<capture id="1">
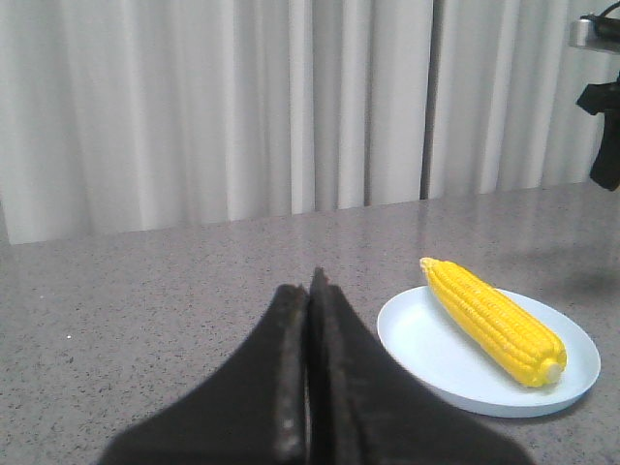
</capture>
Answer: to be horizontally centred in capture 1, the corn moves left.
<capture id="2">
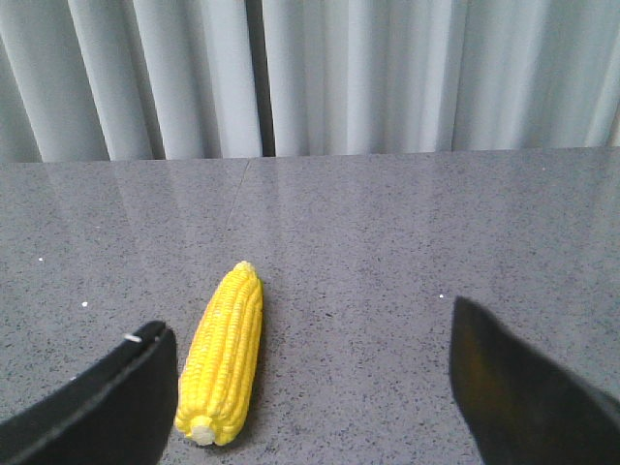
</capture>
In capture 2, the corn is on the left.
